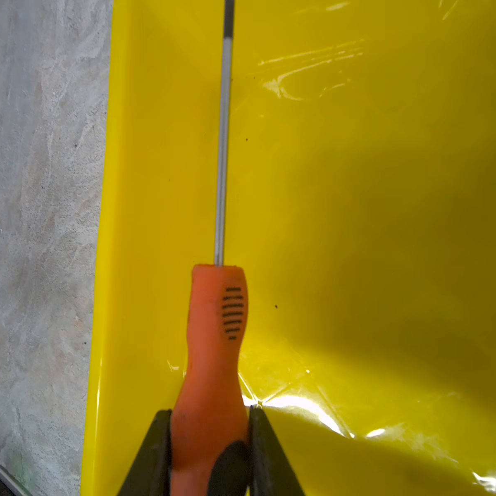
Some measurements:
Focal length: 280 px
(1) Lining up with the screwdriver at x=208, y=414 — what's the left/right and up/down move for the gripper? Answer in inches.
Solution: 0.1 inches left and 0.7 inches up
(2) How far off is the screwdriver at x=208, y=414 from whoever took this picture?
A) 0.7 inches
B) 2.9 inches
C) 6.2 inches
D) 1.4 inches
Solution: B) 2.9 inches
